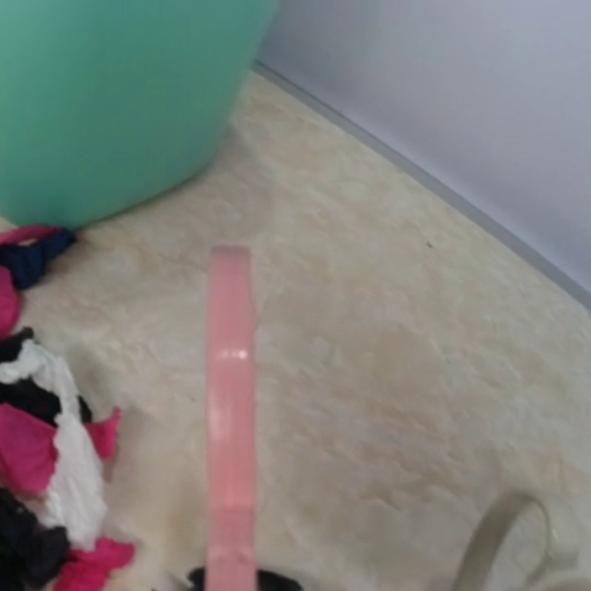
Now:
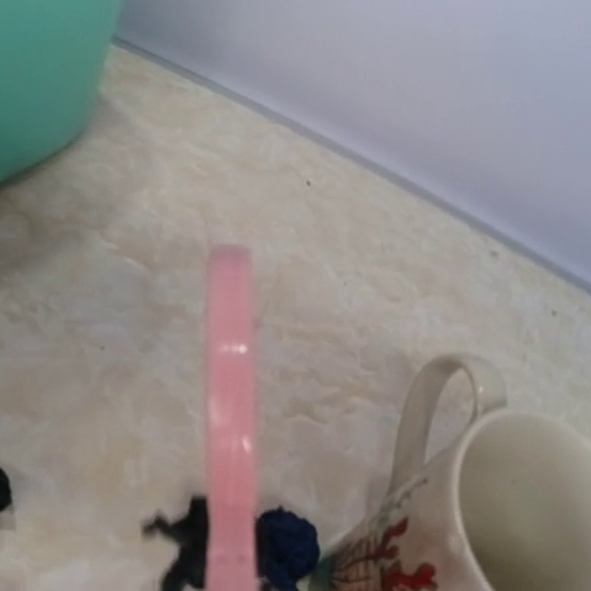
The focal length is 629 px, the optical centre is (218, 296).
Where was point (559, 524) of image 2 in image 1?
out of view
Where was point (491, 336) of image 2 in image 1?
[588, 436]
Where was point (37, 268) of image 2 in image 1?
[142, 306]
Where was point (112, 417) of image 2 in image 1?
[191, 473]
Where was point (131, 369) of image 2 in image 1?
hidden
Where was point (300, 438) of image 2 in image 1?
[372, 522]
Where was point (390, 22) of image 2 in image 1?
[540, 89]
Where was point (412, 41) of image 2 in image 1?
[560, 111]
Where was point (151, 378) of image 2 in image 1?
hidden
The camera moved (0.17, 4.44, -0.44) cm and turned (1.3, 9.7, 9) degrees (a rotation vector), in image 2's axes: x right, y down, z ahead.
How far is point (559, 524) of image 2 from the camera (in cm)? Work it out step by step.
Same point in image 1: out of view, so can't triangulate
Depth by eye ≈ 22.8 cm
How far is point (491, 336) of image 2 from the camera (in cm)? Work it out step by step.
Same point in image 1: (588, 436)
Lens distortion: too large to triangulate
Depth by eye ≈ 45.8 cm
